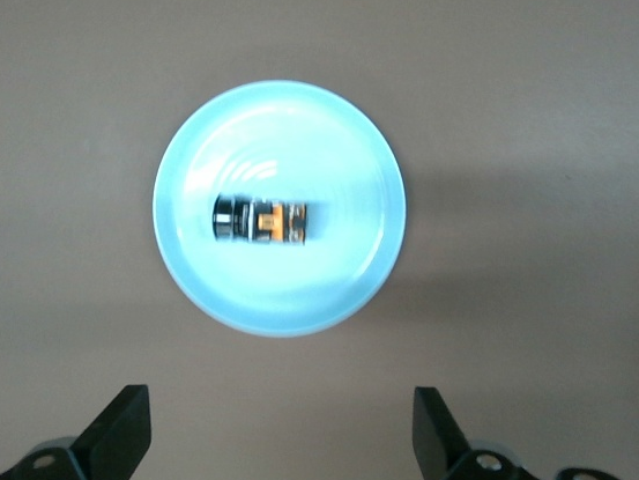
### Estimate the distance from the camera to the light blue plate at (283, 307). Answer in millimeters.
349 millimeters.

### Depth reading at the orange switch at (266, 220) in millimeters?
310 millimeters.

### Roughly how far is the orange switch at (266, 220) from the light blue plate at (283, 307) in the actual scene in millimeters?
77 millimeters.

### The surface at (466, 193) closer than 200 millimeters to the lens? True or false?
False.

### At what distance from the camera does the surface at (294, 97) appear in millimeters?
325 millimeters.

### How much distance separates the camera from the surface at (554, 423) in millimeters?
365 millimeters.

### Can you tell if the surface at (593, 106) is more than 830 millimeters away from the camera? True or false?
False.

